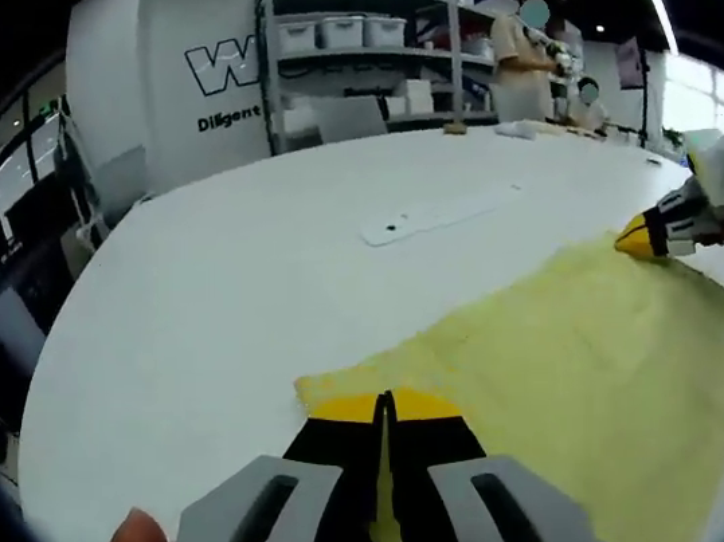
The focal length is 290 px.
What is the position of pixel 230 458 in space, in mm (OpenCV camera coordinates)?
(-69, 95, 111)

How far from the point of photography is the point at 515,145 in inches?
25.44

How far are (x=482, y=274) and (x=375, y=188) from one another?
23.7 cm

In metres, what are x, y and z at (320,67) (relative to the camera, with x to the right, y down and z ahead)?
(-0.396, -1.734, 1.976)

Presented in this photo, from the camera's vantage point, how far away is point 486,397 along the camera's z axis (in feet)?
0.390

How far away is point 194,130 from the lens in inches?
69.98

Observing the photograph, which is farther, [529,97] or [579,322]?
[529,97]

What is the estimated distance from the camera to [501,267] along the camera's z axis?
0.702ft

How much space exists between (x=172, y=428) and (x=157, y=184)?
2227 millimetres

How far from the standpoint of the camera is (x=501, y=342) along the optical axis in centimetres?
14.5

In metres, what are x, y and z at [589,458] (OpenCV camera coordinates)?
(0.099, 0.086, 0.075)

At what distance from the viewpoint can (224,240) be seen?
1.037 feet

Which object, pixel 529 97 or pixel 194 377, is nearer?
pixel 194 377

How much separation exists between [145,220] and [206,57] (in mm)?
2042

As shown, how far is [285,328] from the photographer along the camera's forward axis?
188 mm

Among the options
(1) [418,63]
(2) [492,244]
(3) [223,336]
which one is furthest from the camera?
(1) [418,63]

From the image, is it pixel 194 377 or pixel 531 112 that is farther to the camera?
pixel 531 112

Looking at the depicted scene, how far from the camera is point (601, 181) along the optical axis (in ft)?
1.278

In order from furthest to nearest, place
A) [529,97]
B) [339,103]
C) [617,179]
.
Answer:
[339,103], [529,97], [617,179]

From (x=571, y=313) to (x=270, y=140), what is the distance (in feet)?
8.017

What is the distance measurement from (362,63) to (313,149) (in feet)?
6.774

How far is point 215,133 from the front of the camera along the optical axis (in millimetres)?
1879

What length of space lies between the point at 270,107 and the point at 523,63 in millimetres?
1851
